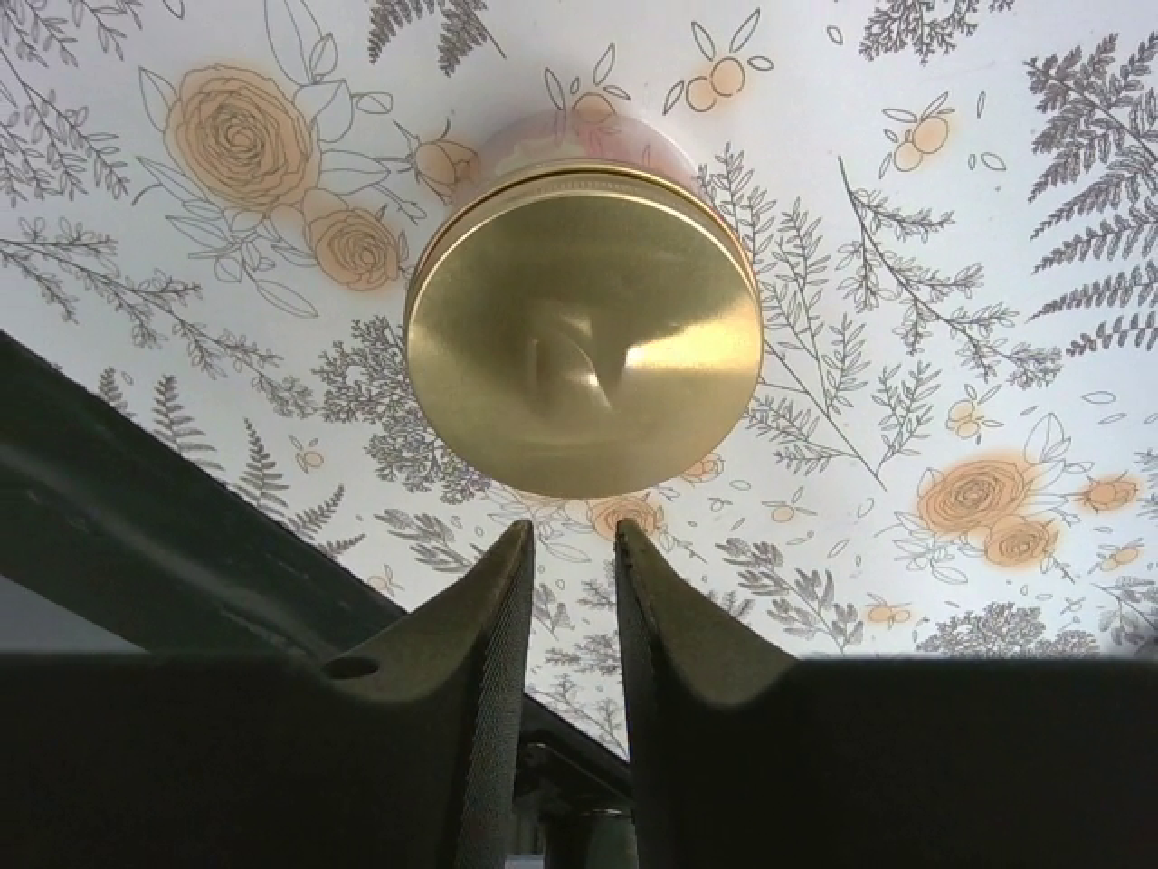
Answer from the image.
<question>Edge to edge, how wide is the gold lid?
[a] 0.5 inches
[b] 1.7 inches
[c] 3.1 inches
[d] 0.9 inches</question>
<answer>c</answer>
